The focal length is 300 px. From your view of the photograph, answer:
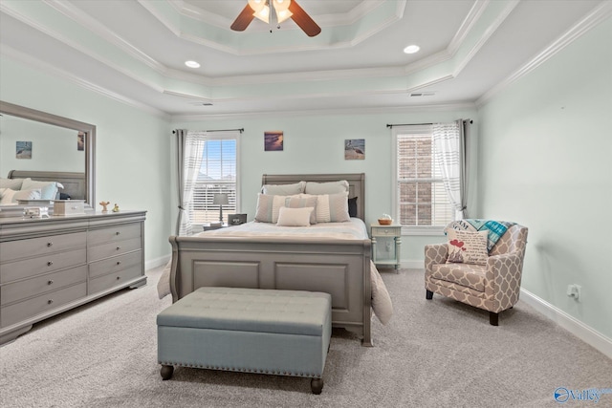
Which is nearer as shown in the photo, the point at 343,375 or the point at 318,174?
the point at 343,375

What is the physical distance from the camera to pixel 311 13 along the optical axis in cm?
316

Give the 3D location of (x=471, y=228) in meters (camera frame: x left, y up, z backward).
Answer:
(-1.86, -0.28, -3.36)

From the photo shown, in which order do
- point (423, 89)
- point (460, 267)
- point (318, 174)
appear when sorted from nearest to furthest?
point (460, 267), point (423, 89), point (318, 174)

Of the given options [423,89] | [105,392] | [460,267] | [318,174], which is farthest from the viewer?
[318,174]

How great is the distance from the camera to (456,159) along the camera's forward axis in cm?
446

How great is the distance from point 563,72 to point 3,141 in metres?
5.06

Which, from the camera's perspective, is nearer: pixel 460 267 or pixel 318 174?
pixel 460 267

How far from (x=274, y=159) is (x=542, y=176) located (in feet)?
11.5

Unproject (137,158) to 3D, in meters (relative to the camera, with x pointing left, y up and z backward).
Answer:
(2.49, 0.68, -4.41)

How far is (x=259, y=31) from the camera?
3375 millimetres

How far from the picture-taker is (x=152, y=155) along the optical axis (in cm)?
473

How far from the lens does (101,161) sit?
3.81 metres

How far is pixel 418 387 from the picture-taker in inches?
70.0

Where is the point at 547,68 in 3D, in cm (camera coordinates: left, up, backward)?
(-227, 128, -281)

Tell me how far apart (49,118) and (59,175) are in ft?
1.95

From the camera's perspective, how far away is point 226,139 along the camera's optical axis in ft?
16.7

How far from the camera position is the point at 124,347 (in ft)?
7.38

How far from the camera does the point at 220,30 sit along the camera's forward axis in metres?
3.32

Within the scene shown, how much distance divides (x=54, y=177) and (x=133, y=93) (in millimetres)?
1459

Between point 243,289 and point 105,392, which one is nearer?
point 105,392

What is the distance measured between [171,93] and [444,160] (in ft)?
13.1

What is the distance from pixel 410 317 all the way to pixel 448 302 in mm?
667
